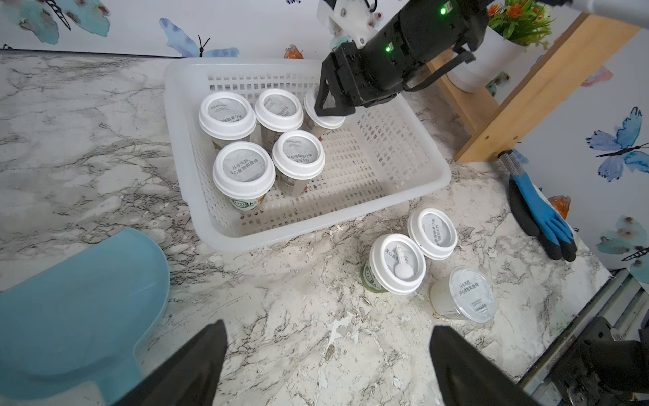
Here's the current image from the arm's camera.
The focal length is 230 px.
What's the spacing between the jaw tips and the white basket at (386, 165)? Roughly 351 mm.
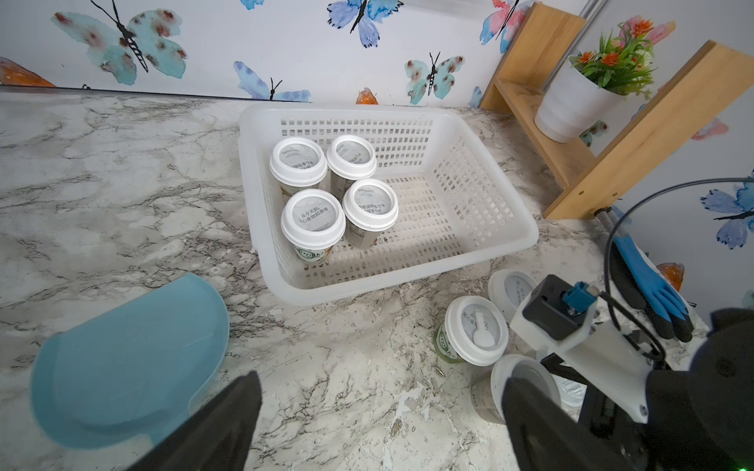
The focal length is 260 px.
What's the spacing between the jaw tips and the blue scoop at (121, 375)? Roughly 292 mm.
